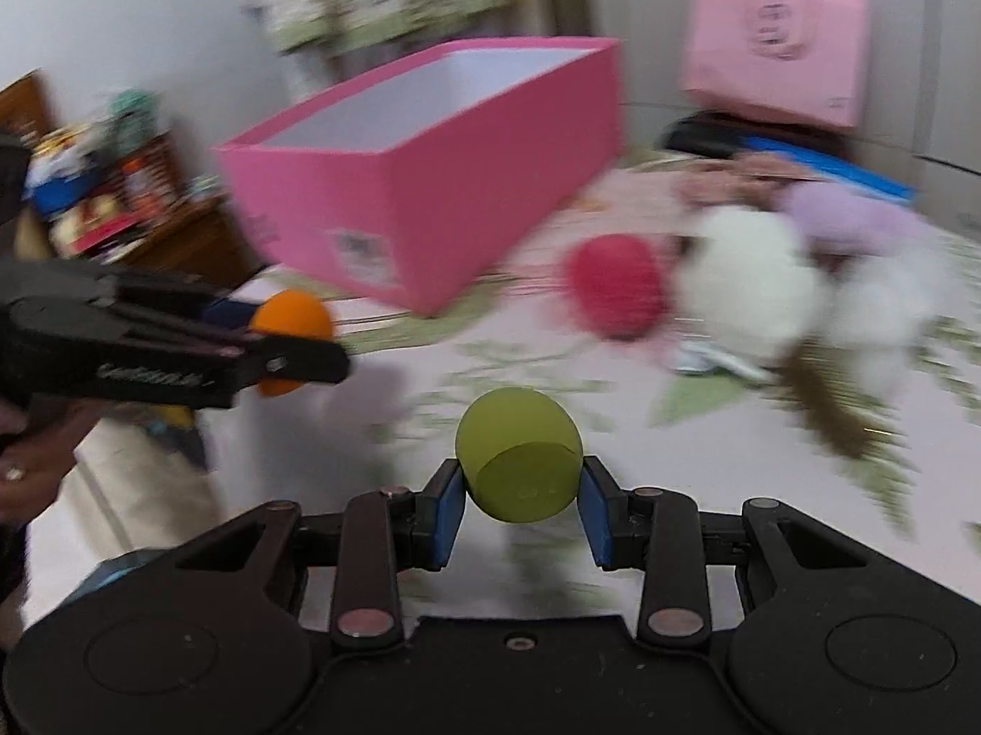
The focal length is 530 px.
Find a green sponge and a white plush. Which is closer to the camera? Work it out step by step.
Green sponge: pixel (516, 440), depth ~ 12.6 cm
White plush: pixel (751, 287), depth ~ 21.8 cm
Comparison: 12.6 < 21.8
Answer: green sponge
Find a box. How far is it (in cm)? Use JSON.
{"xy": [403, 179], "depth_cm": 25.5}
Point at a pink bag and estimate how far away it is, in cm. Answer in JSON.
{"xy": [775, 52], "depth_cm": 70.7}
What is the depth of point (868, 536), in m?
0.170
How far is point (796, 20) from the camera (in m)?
0.664
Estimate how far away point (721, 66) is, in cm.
77.0
